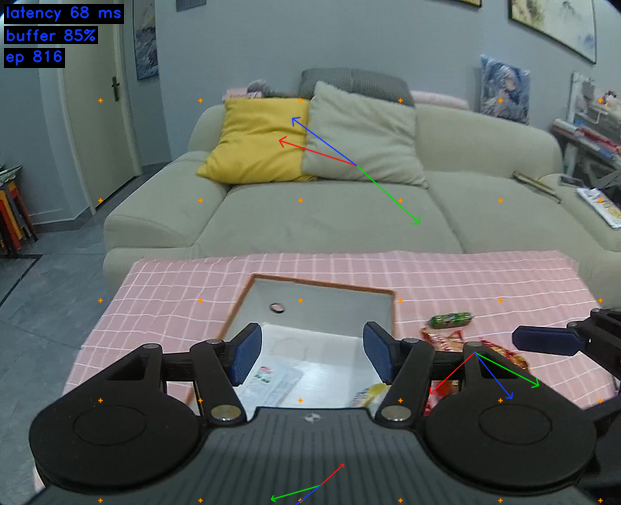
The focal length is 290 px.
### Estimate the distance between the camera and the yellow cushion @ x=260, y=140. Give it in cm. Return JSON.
{"value_cm": 95.5}

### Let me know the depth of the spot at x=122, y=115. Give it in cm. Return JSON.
{"value_cm": 200.9}

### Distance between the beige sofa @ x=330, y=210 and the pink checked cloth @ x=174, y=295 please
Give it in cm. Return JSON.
{"value_cm": 46.7}

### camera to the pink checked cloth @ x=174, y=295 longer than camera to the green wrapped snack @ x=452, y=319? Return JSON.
{"value": true}

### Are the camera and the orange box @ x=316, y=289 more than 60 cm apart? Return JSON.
{"value": false}

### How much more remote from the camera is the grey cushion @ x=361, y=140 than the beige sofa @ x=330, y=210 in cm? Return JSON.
{"value_cm": 12.6}

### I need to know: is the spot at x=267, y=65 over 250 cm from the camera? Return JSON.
{"value": false}

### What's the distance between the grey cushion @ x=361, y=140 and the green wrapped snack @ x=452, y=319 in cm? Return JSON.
{"value_cm": 69.5}

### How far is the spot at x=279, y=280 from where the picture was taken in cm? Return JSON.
{"value_cm": 41.6}

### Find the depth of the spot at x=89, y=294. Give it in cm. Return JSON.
{"value_cm": 109.2}

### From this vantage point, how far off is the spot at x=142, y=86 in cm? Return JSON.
{"value_cm": 190.6}

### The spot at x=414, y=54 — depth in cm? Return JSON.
{"value_cm": 104.5}

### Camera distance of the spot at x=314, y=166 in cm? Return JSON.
{"value_cm": 91.1}

